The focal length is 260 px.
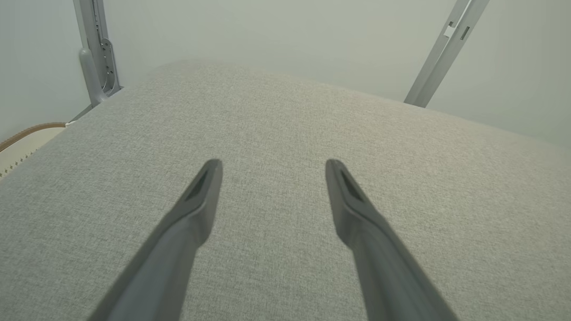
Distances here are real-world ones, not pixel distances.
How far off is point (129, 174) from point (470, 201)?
357mm

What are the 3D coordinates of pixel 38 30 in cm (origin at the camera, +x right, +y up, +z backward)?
(-54.1, 28.5, -49.6)

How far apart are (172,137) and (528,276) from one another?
37.4 cm

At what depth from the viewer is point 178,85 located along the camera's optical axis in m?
0.379

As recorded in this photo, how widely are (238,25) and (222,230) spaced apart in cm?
67.5

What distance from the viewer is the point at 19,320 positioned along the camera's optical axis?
0.146 meters

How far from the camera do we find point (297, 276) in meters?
0.200

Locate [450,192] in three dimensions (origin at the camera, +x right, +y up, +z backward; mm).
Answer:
(186, -36, -303)

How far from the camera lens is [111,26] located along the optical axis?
738 millimetres

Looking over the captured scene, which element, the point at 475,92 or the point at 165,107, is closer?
the point at 165,107

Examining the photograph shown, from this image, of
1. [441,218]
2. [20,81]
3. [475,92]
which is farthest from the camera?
[475,92]

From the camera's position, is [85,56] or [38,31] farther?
[85,56]

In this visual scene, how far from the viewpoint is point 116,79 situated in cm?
83.7

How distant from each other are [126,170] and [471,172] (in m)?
0.402

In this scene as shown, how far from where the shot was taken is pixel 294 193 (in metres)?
0.253

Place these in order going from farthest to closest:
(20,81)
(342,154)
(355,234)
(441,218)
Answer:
(20,81)
(342,154)
(441,218)
(355,234)

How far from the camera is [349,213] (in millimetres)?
79

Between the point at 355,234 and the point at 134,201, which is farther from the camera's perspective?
the point at 134,201

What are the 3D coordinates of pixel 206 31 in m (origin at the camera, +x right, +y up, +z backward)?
(-0.231, 0.380, -0.729)

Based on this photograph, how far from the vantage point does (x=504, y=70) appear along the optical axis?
2.401 ft

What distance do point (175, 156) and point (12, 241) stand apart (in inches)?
5.55

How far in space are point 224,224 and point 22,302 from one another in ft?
0.474

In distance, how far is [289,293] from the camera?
0.191 metres
